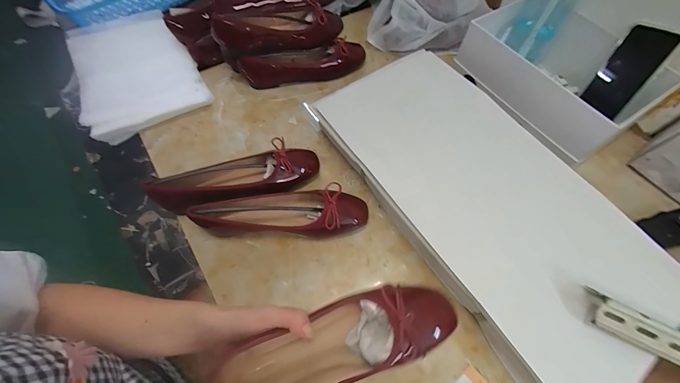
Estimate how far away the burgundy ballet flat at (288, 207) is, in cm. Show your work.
Opposite edges: (206, 230), (366, 204)
Physical span: about 25.0 cm
Span in the image = sqrt((366 - 206)^2 + (230 - 204)^2) = 162 px
Focal length: about 300 px
Depth = focal length * physical span / span in the image = 300 * 25.0 / 162 = 46.3 cm
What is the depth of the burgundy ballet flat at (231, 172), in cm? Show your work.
Opposite edges: (161, 205), (315, 152)
Physical span: about 26.3 cm
Span in the image = sqrt((315 - 161)^2 + (205 - 152)^2) = 163 px
Depth = focal length * physical span / span in the image = 300 * 26.3 / 163 = 48.4 cm
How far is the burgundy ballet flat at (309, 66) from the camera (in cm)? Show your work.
Opposite edges: (242, 75), (365, 51)
Physical span: about 26.0 cm
Span in the image = sqrt((365 - 242)^2 + (75 - 51)^2) = 125 px
Depth = focal length * physical span / span in the image = 300 * 26.0 / 125 = 62.4 cm
